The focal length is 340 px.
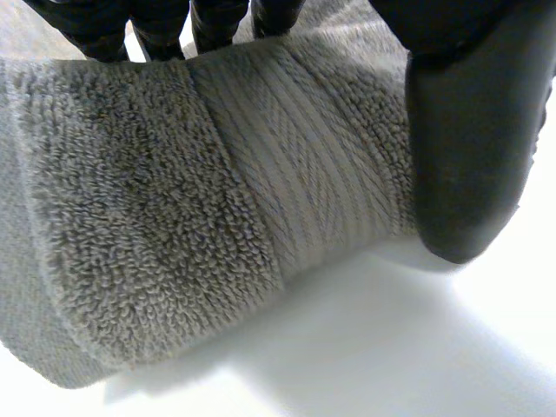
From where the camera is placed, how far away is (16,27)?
0.489 metres

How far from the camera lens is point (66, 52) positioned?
0.530 metres
